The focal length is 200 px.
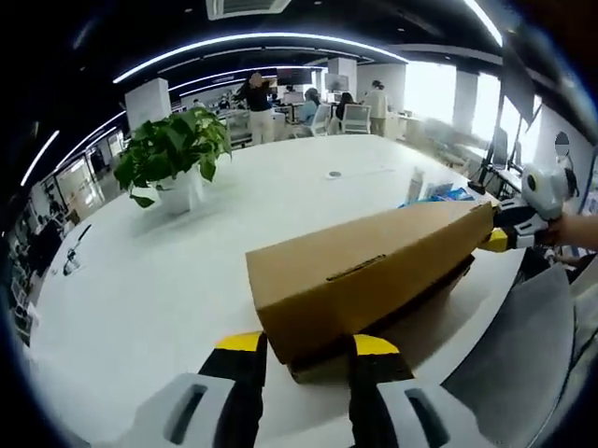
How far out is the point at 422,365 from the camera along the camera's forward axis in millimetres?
197

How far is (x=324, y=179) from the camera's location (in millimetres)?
593

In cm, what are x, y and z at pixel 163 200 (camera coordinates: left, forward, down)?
(41.1, 44.2, -12.4)

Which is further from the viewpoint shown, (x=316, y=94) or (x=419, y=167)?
(x=316, y=94)

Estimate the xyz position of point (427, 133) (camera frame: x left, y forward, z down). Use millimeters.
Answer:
(-2594, 3197, -2407)

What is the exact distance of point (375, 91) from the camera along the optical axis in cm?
246.6

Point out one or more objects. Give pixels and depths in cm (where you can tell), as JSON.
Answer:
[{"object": "white table", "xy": [159, 281], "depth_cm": 31.0}, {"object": "grey mesh chair", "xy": [524, 364]}, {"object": "potted plant", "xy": [173, 155], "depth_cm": 34.2}]

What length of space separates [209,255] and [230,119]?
298.5 centimetres

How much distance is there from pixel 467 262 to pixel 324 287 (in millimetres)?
220

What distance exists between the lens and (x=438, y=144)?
7.480 ft

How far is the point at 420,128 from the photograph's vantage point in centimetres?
330.4

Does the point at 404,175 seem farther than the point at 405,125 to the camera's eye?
No

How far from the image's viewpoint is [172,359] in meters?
0.203

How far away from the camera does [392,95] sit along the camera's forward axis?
146.26 inches

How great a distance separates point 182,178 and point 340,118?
3.089 m

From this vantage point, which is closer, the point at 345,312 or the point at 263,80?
the point at 345,312

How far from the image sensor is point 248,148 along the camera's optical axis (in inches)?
36.45

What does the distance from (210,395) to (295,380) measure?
0.183 m
